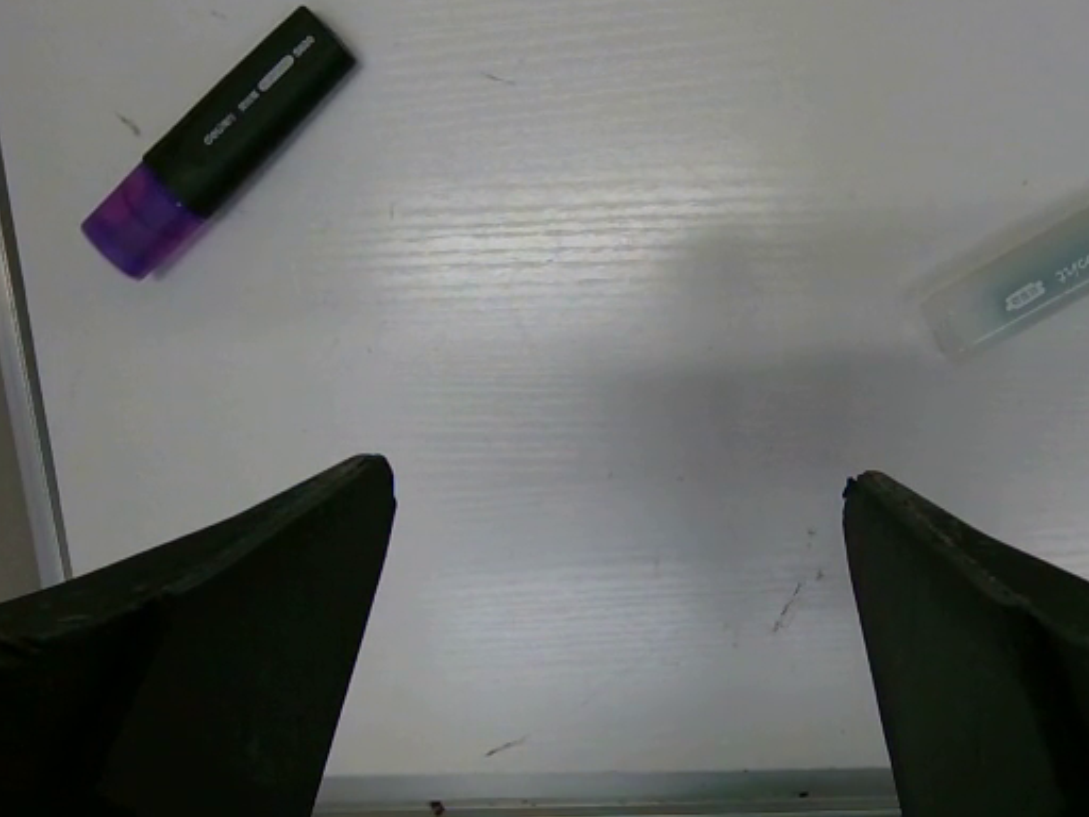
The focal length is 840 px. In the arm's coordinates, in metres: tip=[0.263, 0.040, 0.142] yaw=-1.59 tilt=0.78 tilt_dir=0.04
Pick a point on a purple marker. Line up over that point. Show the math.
Purple marker: pixel (190, 173)
Going straight down, the gripper lands at: (654, 396)
Error right in the picture ≈ -0.148 m
Error up in the picture ≈ 0.072 m
Picture right, in the arm's axes = (cos(yaw), sin(yaw)) = (cos(-1.59), sin(-1.59)) = (-0.019, -1.000)
Picture up, in the arm's axes = (-sin(yaw), cos(yaw)) = (1.000, -0.019)
Move = error right · picture right + error up · picture up = -0.148 · (-0.019, -1.000) + 0.072 · (1.000, -0.019) = (0.075, 0.147) m
New position = tip + move = (0.263, 0.040) + (0.075, 0.147) = (0.338, 0.187) m
Distance to move = √(0.075² + 0.147²) = 0.165 m
Lined up before moving (within 0.02 m)? 0.165 ≥ 0.02, so no
